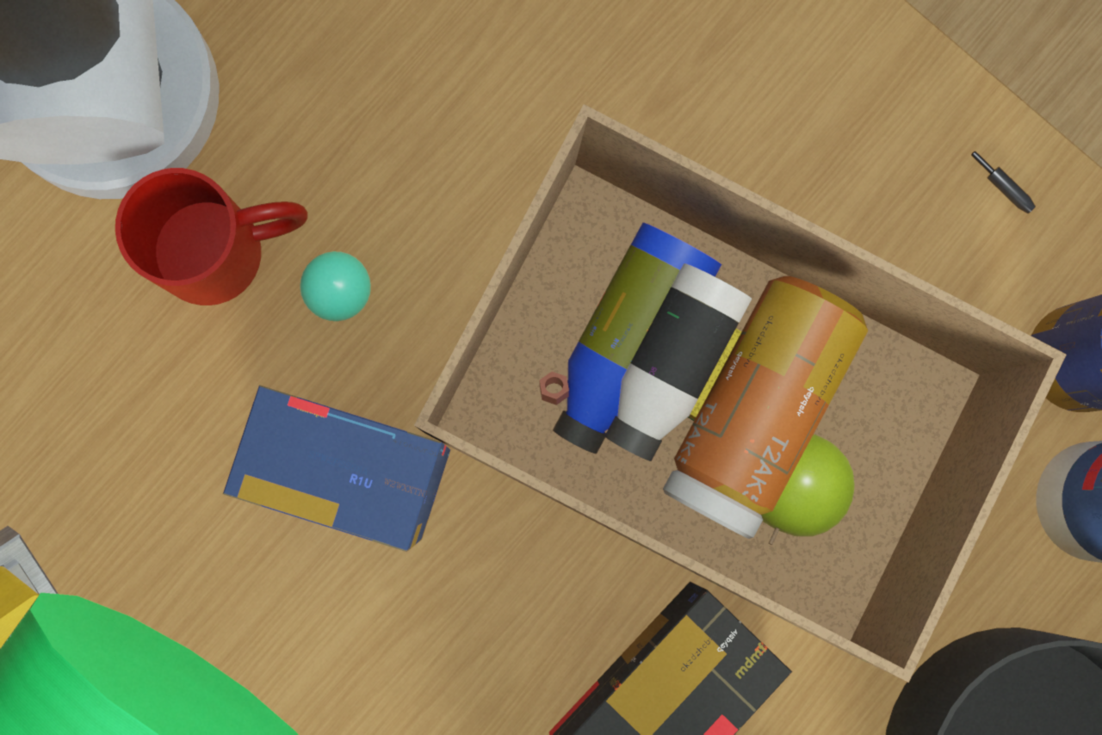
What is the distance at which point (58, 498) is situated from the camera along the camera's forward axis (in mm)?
853

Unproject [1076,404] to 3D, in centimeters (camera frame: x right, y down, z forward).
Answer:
(32.2, 2.2, 85.0)

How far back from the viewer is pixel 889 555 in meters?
0.869

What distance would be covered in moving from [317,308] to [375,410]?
3.00 inches

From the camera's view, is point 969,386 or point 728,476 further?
point 969,386

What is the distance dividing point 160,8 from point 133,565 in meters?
0.342

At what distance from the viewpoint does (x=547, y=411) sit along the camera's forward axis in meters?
0.867

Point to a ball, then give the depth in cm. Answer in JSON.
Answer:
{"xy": [335, 286], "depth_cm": 82.8}

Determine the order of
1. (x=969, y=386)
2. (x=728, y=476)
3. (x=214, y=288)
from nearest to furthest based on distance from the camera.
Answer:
(x=728, y=476) < (x=214, y=288) < (x=969, y=386)

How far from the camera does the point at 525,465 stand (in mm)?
864

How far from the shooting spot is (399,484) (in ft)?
2.315

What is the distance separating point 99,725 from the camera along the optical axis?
1.229ft

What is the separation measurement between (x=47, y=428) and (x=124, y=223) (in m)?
0.153

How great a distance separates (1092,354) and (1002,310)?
109mm

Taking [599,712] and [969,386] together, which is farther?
[969,386]

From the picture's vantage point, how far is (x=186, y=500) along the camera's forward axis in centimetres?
85.6

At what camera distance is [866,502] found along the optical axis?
0.871 meters

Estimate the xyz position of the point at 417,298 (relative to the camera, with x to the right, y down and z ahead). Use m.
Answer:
(-0.084, -0.044, 0.872)

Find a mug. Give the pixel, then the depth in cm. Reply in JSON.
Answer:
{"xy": [195, 234], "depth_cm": 86.6}
